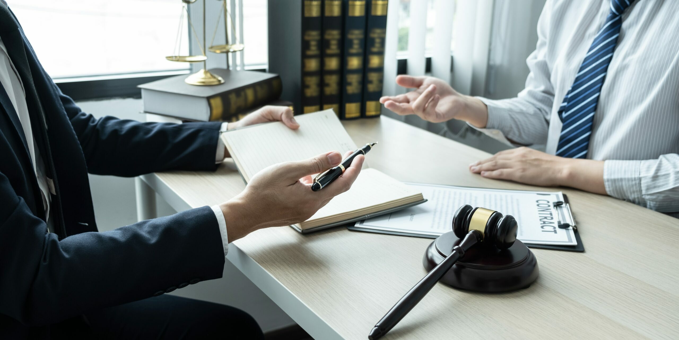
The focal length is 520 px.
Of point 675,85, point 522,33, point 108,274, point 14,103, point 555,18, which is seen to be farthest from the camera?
point 522,33

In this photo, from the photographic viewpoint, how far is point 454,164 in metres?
1.21

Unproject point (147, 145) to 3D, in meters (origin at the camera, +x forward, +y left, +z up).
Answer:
(1.09, 0.41, 0.05)

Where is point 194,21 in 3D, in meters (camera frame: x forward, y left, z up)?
(1.52, 0.43, 0.44)

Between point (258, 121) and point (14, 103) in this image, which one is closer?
point (14, 103)

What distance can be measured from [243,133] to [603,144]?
82cm

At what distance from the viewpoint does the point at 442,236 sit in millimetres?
760

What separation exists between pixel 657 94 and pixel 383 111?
96 centimetres

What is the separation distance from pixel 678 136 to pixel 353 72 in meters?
0.82

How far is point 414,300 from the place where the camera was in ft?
2.03

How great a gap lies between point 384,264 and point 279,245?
17cm

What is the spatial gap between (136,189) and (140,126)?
10.1 inches

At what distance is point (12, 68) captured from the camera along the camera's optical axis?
2.80 feet

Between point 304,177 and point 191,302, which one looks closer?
point 304,177

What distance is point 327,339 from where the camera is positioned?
62cm

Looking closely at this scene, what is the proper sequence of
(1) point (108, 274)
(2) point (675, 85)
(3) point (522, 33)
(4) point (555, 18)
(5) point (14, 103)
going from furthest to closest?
(3) point (522, 33) > (4) point (555, 18) > (2) point (675, 85) > (5) point (14, 103) > (1) point (108, 274)

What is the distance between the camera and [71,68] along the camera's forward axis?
142 centimetres

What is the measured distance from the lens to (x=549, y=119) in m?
1.41

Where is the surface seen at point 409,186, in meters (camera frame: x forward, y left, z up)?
(0.99, -0.13, -0.03)

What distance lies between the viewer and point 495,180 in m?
1.12

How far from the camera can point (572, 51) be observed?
127cm

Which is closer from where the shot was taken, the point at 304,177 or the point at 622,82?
the point at 304,177

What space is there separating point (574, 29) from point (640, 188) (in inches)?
18.4
